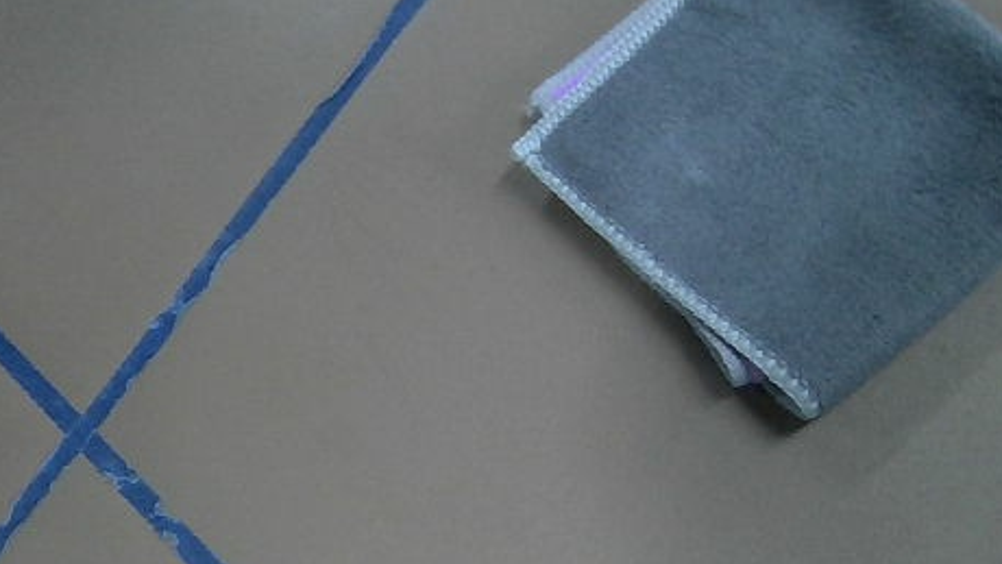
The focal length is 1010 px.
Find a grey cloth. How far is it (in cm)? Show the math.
Location: (813, 149)
Opposite edges: (655, 286), (953, 0)
Size in pixels = √((953 - 655)² + (286 - 0)²) = 413 px
True size ≈ 12.0 cm
Distance = focal length × true size / size in pixels = 1010 × 12.0 / 413 = 29.3 cm
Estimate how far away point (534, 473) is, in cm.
32.5
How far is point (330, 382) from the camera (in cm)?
35.8
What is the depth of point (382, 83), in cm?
37.8
